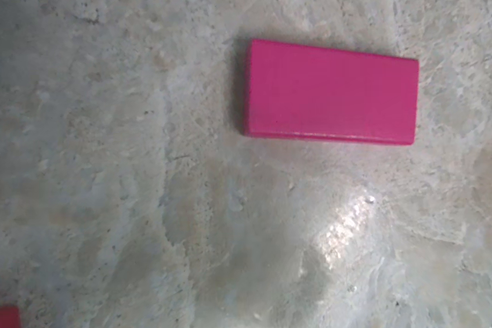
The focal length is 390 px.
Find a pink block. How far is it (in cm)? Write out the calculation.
Location: (321, 93)
Opposite edges: (248, 87), (416, 98)
Size in the image = √((416 - 248)² + (98 - 87)²) = 168 px
Real size ≈ 6.0 cm
Distance from the camera = focal length · real size / size in the image = 390 · 6.0 / 168 = 13.9 cm
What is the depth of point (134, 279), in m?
0.134
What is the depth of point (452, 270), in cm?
16.6
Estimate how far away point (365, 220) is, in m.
0.154
